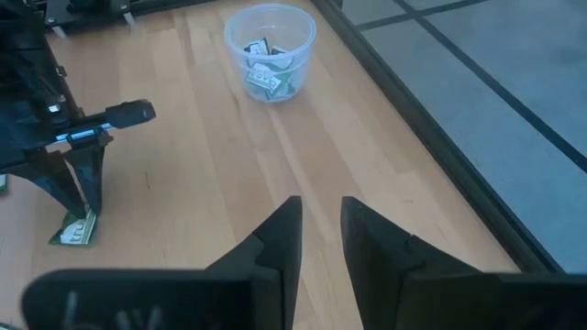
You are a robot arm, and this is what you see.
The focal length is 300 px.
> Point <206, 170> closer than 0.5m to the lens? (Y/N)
Y
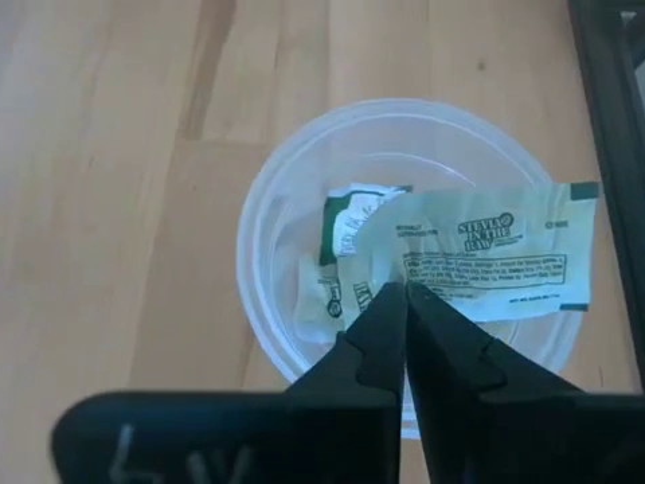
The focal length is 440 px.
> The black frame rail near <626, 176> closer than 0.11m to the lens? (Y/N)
N
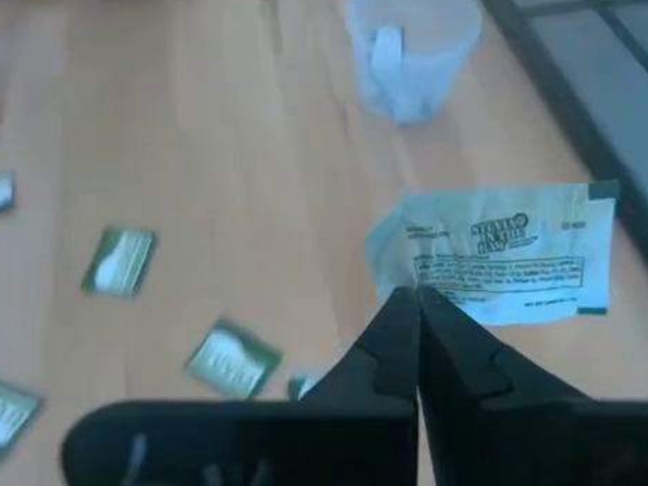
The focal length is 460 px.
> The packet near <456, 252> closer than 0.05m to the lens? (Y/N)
N
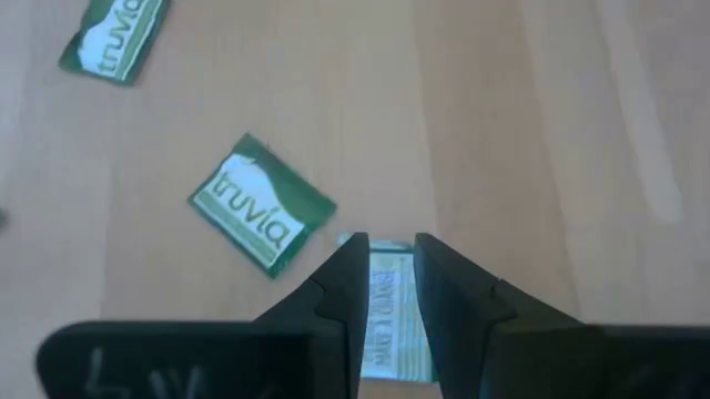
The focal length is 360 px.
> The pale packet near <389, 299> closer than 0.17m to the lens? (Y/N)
Y
